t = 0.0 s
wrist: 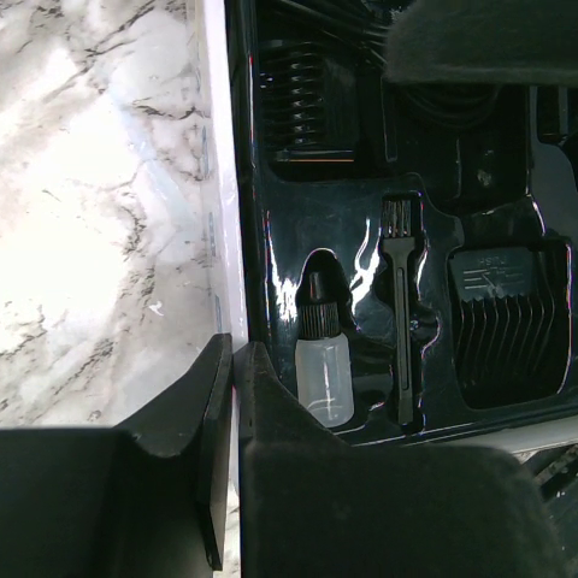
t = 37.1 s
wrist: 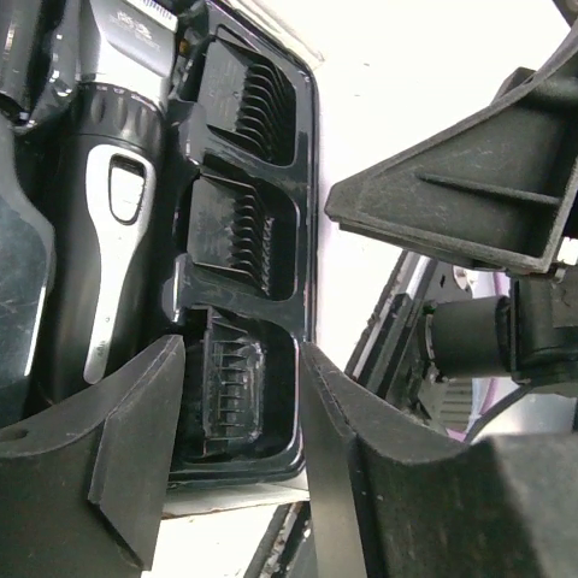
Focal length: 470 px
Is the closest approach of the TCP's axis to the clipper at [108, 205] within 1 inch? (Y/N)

N

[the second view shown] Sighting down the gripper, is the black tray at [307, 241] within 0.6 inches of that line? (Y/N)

N

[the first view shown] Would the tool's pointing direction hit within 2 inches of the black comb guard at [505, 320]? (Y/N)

N

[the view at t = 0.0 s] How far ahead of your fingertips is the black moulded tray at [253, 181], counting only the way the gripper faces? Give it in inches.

1.8 inches

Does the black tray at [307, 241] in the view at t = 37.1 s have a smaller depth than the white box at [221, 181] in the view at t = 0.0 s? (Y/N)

N

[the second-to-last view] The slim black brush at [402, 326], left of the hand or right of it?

right

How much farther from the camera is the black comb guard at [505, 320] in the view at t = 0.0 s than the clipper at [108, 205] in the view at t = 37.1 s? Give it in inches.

1.2 inches

